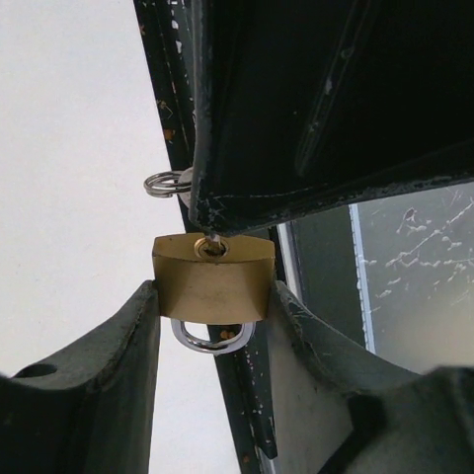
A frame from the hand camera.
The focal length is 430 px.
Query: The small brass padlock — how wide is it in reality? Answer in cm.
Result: 3.6
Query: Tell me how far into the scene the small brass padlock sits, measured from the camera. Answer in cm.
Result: 12.5
